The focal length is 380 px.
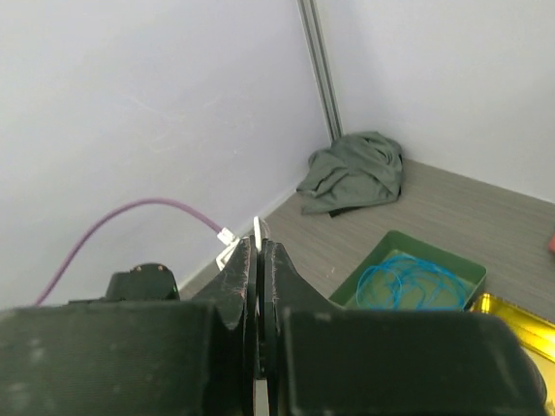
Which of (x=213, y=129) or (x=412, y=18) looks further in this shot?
(x=213, y=129)

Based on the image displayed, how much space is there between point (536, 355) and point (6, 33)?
90.7 cm

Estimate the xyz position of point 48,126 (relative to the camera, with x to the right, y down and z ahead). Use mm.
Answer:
(-386, -138, 626)

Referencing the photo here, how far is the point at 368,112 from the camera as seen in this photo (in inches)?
37.27

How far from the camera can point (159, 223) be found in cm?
83.2

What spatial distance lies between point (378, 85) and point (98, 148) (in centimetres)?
61.4

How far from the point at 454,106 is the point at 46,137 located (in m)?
0.762

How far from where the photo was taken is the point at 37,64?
1.916 ft

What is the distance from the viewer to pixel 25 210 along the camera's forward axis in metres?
0.650

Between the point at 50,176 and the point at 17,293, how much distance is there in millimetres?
234

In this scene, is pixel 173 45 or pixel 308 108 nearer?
pixel 173 45

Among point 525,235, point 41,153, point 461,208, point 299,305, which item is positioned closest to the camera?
point 299,305

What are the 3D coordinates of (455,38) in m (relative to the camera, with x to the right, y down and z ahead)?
(0.316, -0.301, 0.668)

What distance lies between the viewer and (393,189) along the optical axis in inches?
33.06

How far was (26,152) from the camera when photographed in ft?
2.031

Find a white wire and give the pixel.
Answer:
(257, 226)

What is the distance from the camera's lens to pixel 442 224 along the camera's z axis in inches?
30.12

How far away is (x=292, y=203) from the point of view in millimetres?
946
